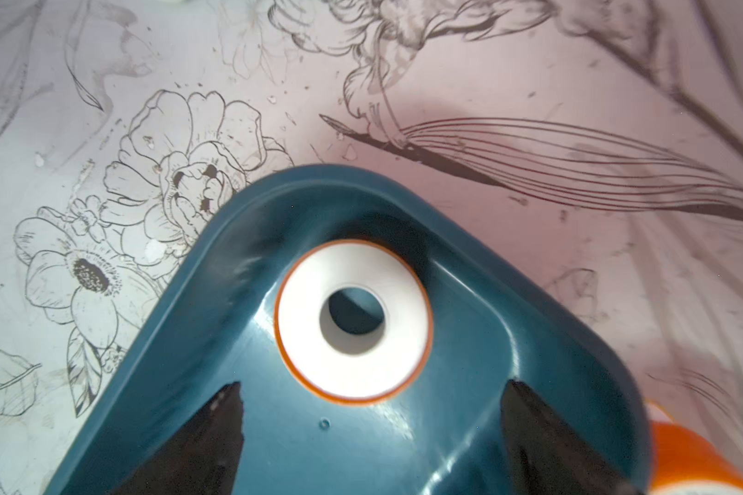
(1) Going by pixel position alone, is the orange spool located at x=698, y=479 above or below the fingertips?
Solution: Below
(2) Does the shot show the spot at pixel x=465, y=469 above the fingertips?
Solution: No
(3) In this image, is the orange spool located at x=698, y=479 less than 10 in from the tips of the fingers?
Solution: Yes
